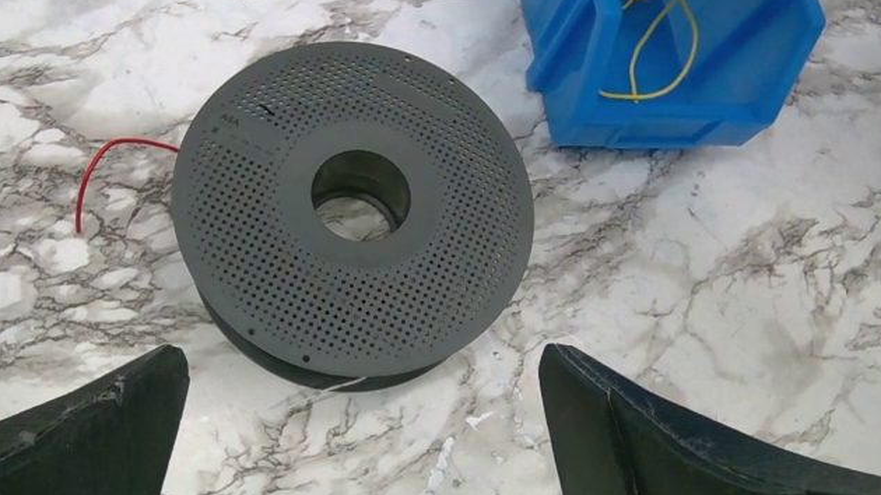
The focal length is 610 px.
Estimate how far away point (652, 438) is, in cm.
8.9
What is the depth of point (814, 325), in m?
0.439
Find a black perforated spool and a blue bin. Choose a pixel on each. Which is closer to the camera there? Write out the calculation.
Black perforated spool: pixel (343, 120), depth ≈ 34.3 cm
Blue bin: pixel (758, 13), depth ≈ 40.9 cm
Compare the depths: 34.3 < 40.9
Answer: black perforated spool
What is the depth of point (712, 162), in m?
0.466
